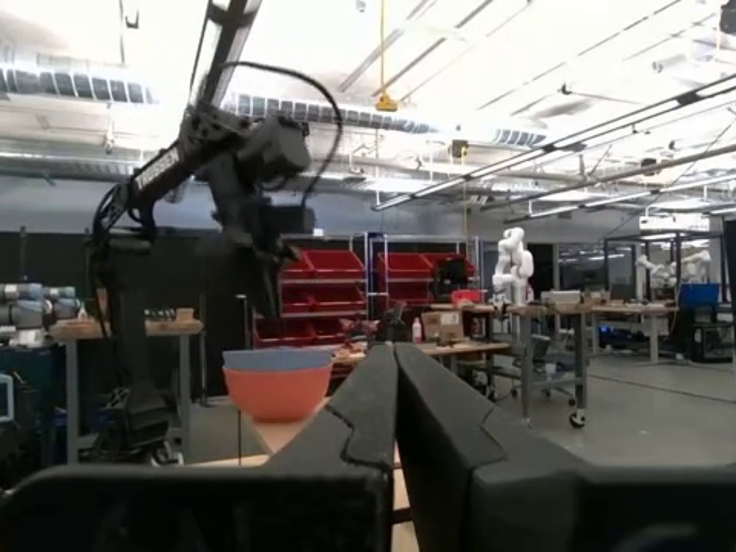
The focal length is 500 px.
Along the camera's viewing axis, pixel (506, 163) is 17 ft out.
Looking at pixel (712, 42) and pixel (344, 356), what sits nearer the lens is pixel (344, 356).
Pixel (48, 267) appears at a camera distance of 12 ft.
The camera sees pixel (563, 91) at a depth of 14 ft.
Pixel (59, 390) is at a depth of 8 ft.
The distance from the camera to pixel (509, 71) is 14 ft.
